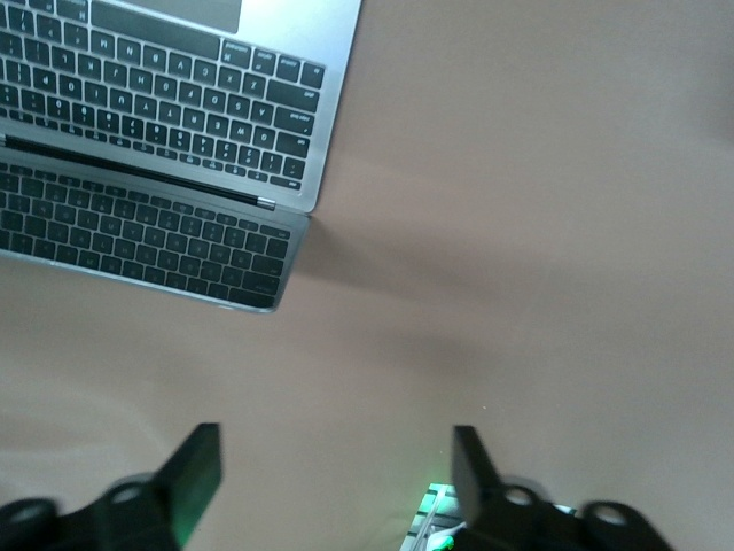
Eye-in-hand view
In this photo, of point (219, 198) and point (450, 459), the more distant one is point (450, 459).
Relative to the camera, point (586, 444) sits at a depth of 0.516 meters.
The z-distance from the camera to point (91, 385) is 0.459 meters.
The z-distance from the camera to point (650, 215) is 0.409 meters.
Between point (246, 411) and point (586, 444), the distance is 0.393 meters.
